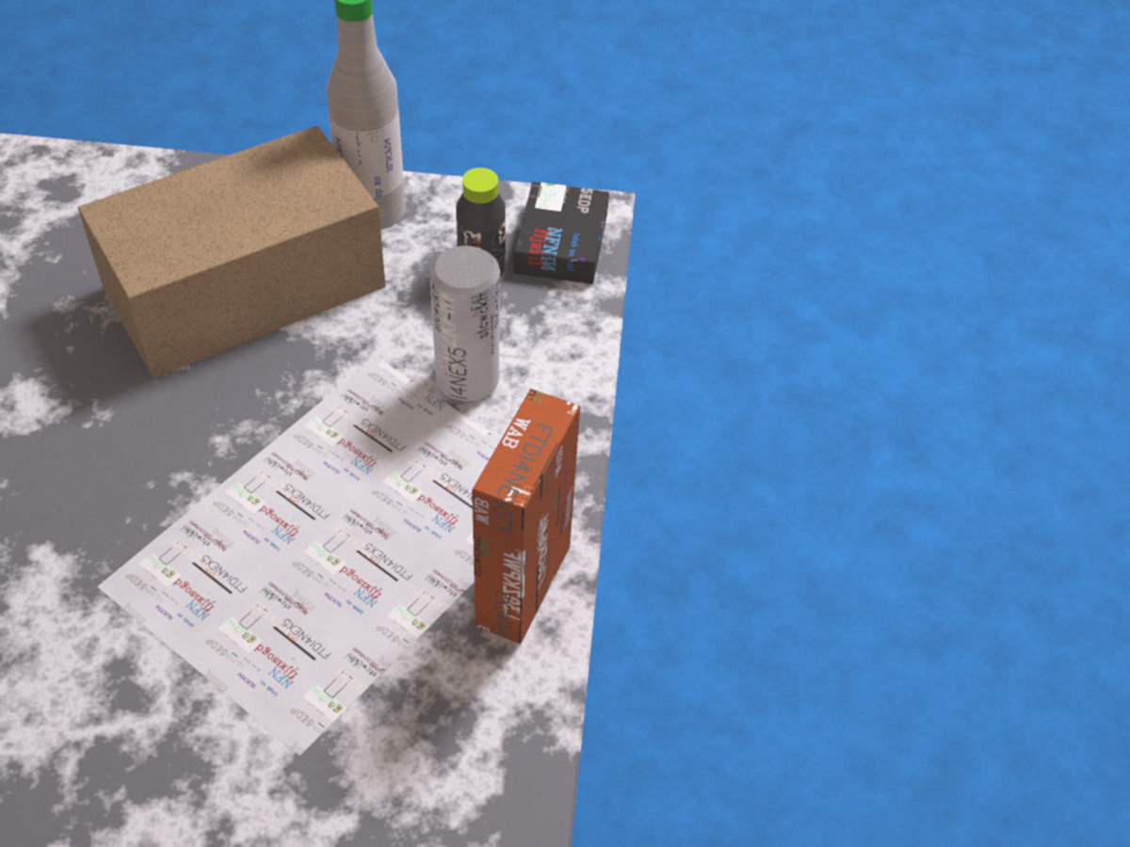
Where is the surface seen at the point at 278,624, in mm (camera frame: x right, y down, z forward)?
(-209, 146, 1007)

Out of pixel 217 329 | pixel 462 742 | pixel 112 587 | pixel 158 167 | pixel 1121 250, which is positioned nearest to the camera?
pixel 462 742

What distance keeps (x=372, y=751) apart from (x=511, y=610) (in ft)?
0.443

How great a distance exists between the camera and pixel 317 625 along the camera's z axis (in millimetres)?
1008

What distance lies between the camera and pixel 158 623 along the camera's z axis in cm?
100.4

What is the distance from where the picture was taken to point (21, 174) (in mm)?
1296

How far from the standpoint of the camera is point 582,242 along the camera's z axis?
1.227m

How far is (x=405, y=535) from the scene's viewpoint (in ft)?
3.475

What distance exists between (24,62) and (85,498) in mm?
1996

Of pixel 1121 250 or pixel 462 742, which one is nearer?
pixel 462 742

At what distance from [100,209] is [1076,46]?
2402mm

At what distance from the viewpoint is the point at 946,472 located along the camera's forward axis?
2208mm

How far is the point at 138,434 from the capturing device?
1.111 m

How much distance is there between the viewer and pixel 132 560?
1036 millimetres

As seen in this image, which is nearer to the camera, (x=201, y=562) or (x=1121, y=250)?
(x=201, y=562)

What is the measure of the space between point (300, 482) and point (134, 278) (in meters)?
0.207

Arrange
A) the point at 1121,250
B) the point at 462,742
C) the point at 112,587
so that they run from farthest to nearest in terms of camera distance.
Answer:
1. the point at 1121,250
2. the point at 112,587
3. the point at 462,742

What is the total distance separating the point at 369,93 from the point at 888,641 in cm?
122.0

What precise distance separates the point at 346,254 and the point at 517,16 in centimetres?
190.0

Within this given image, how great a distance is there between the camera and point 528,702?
976 millimetres

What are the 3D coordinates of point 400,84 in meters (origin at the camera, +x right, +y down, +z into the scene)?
(-0.329, -0.679, 2.768)

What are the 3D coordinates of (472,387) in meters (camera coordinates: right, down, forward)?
(-0.075, -0.029, 1.125)

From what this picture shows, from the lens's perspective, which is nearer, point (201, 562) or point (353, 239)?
point (201, 562)
